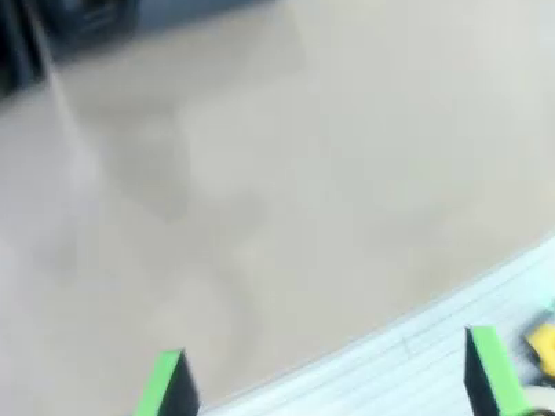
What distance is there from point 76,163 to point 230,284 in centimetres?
17.8

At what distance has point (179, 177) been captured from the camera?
43.9 cm

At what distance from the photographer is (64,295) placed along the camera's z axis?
42.0 cm

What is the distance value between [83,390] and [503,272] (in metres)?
0.607

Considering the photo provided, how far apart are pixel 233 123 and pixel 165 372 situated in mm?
327

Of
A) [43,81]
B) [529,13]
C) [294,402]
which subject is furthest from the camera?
[294,402]

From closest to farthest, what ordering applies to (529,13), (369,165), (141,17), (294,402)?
1. (141,17)
2. (369,165)
3. (529,13)
4. (294,402)

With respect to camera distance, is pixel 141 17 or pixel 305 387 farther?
pixel 305 387

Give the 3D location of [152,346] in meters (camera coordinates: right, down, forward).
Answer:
(-0.118, 0.128, 0.445)

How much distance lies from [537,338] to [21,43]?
2.564 feet

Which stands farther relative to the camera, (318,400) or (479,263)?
(318,400)

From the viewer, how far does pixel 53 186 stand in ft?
1.345

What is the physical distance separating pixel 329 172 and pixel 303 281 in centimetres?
10.8

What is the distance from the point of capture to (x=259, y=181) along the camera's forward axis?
0.458 metres

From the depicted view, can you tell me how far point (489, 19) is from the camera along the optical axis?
50.7 centimetres

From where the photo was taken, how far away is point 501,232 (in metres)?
0.538

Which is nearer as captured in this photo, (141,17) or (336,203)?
(141,17)

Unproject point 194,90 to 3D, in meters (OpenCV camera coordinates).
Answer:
(-0.075, -0.104, 0.435)

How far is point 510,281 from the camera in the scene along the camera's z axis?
71.8 cm

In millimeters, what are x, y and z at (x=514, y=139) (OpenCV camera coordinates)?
(272, -80, 530)

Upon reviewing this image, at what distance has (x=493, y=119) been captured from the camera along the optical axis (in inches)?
20.43

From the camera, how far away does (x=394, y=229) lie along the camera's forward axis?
500mm

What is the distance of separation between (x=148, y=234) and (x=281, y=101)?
0.562ft
